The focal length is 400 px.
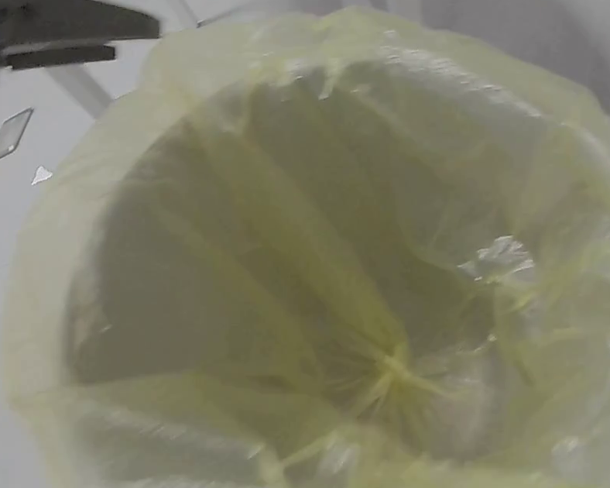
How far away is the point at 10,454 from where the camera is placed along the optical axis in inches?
15.84

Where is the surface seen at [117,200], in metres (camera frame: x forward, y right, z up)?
(0.171, -0.084, 0.022)

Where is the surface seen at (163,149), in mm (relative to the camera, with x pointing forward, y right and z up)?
(183, -65, 46)

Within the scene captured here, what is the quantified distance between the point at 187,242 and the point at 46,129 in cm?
76.4

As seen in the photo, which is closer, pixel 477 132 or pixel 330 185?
pixel 477 132

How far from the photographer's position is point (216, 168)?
0.649ft

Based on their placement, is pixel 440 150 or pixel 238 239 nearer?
pixel 440 150

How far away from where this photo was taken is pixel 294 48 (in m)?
0.180

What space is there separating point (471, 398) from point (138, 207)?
0.812ft

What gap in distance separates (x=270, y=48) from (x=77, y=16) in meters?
0.085

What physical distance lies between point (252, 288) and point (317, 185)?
6.7cm

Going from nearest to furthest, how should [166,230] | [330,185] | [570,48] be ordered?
[166,230] < [330,185] < [570,48]

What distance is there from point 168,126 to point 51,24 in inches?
2.70

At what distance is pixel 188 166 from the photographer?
0.191 meters

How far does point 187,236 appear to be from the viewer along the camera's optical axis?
0.195m

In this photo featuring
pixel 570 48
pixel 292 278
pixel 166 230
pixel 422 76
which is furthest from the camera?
pixel 570 48

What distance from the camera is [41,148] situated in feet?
2.336

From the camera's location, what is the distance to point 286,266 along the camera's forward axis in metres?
0.241

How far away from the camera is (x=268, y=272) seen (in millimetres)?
232

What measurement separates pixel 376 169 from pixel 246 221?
0.073 meters

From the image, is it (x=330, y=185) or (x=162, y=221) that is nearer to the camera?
(x=162, y=221)

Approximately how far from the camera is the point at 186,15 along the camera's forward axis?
69.3 cm

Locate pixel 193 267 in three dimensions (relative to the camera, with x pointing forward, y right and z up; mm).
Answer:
(197, -56, -11)
